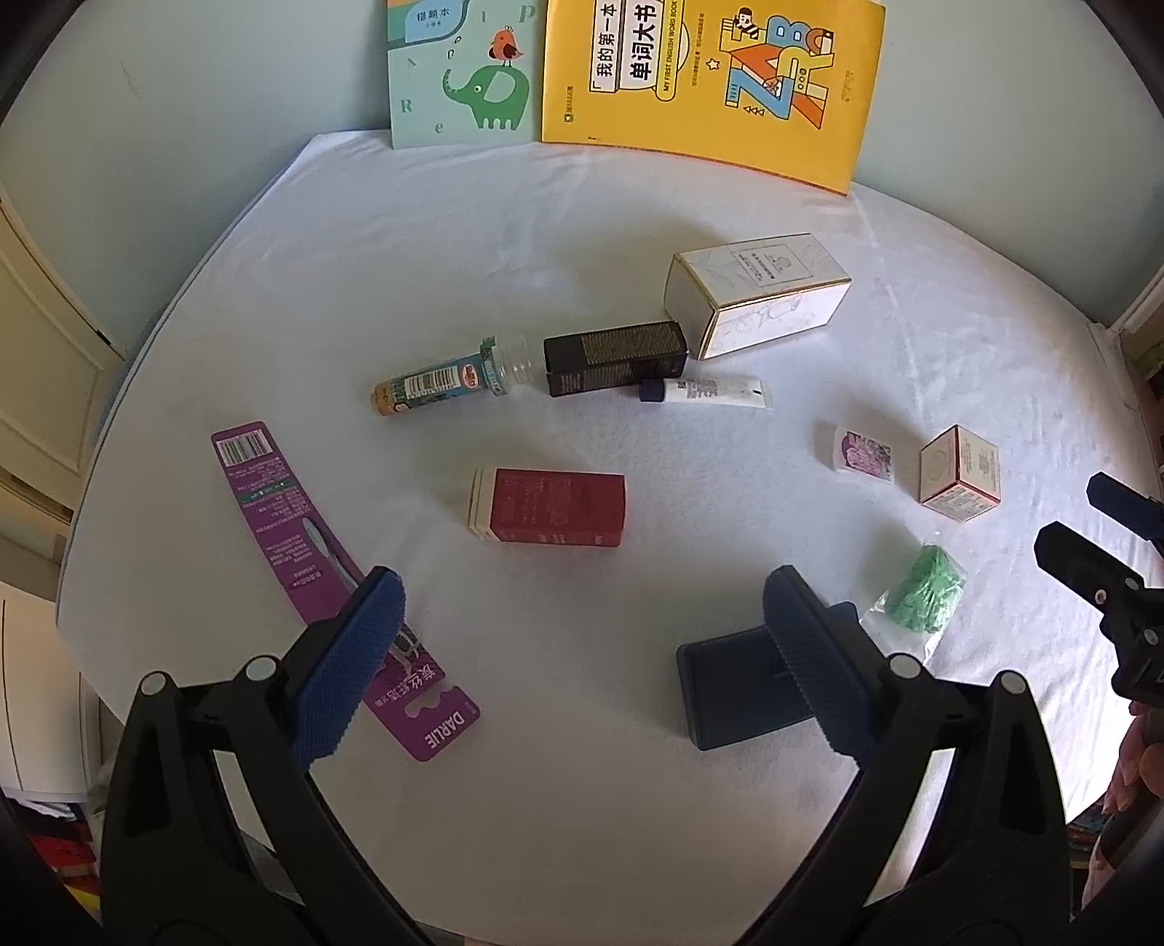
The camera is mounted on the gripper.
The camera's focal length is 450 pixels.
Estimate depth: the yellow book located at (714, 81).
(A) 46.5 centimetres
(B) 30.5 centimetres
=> B
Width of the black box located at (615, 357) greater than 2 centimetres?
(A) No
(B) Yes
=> B
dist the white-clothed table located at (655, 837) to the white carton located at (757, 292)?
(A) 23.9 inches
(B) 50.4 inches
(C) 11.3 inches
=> C
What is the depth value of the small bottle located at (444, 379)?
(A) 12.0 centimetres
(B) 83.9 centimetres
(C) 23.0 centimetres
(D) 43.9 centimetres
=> C
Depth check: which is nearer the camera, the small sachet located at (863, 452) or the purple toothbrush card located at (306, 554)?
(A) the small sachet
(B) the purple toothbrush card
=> B
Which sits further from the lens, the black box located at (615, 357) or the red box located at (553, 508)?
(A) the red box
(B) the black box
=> B
